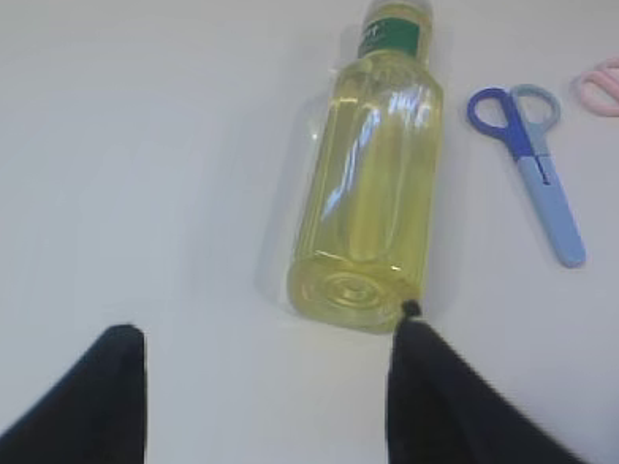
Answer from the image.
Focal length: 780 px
lateral gap from the fingertips to the blue scissors at <524, 135> (cm; use signs: + is left): -15.2
the bottle at <366, 222> lateral position vs fingertips (cm; use signs: + is left): -4.8
remaining stroke from the jaw tips to the blue scissors at <524, 135> (cm): 33.0
